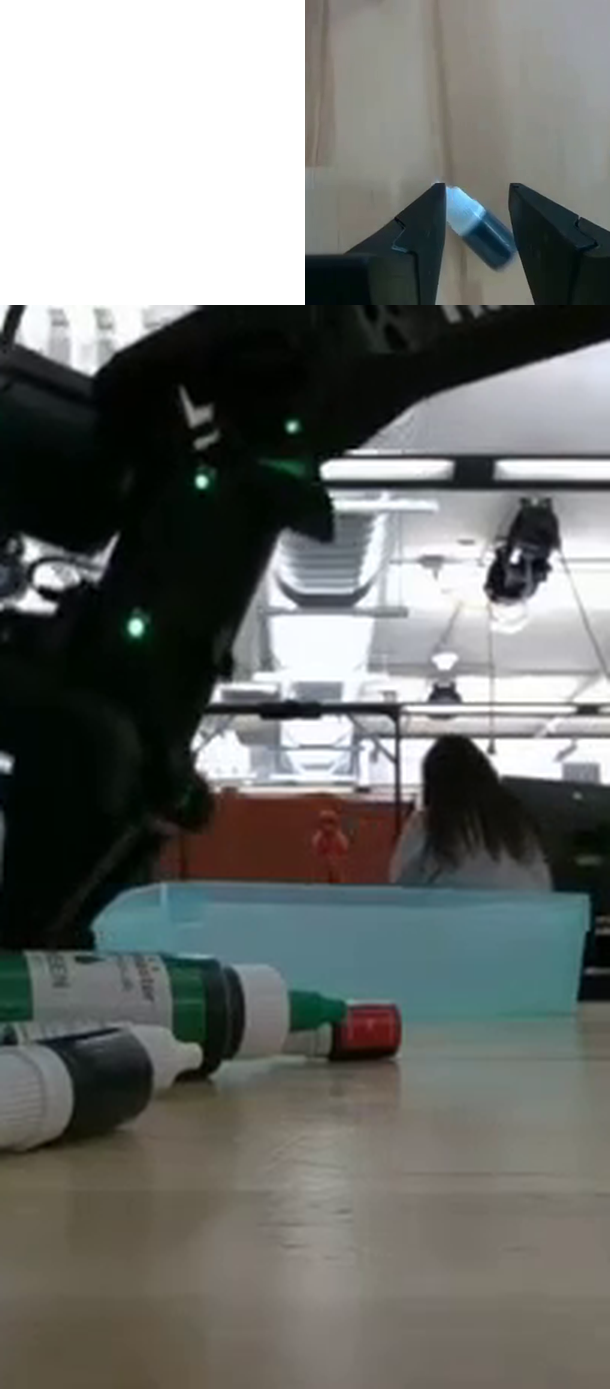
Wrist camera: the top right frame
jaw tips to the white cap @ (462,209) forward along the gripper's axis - 2 centimetres
